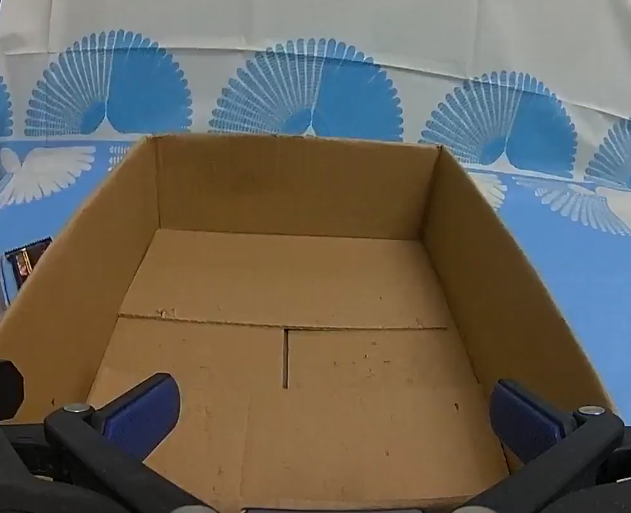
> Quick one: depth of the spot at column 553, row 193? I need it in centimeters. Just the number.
65.6
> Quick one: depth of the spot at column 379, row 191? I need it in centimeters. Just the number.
44.7
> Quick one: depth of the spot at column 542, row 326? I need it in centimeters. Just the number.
23.6
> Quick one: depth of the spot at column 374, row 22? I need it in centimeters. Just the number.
61.6
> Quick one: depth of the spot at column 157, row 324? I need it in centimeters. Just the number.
35.6
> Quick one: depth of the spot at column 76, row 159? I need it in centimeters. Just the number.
64.4
